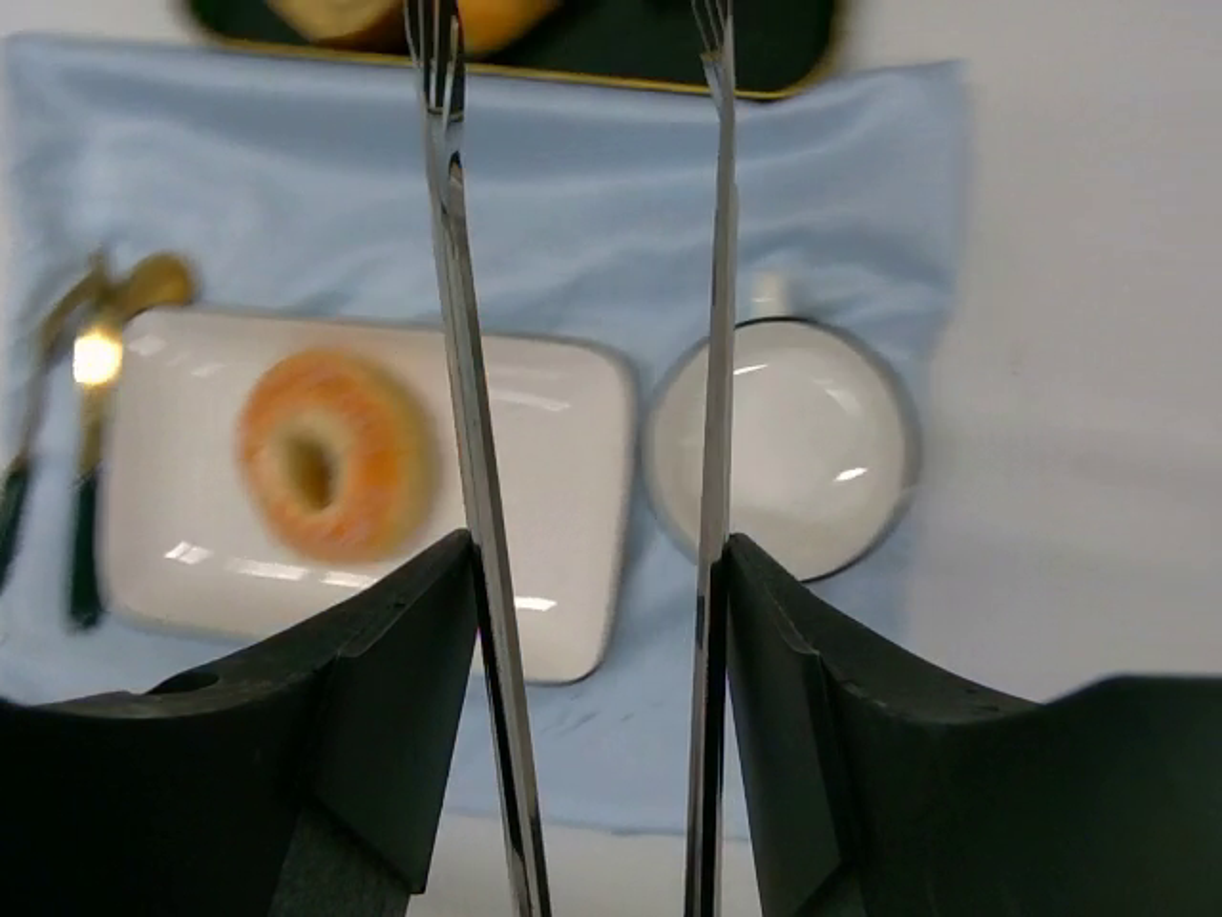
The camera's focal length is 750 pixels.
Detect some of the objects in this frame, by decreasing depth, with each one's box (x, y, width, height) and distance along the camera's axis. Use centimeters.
- gold spoon: [69, 252, 128, 377]; 37.3 cm
- white rectangular plate: [99, 309, 535, 373]; 36.7 cm
- blue cloth: [0, 36, 968, 797]; 36.2 cm
- dark green tray: [185, 0, 663, 99]; 33.5 cm
- bagel: [237, 348, 200, 216]; 32.7 cm
- white cup: [643, 273, 273, 306]; 32.3 cm

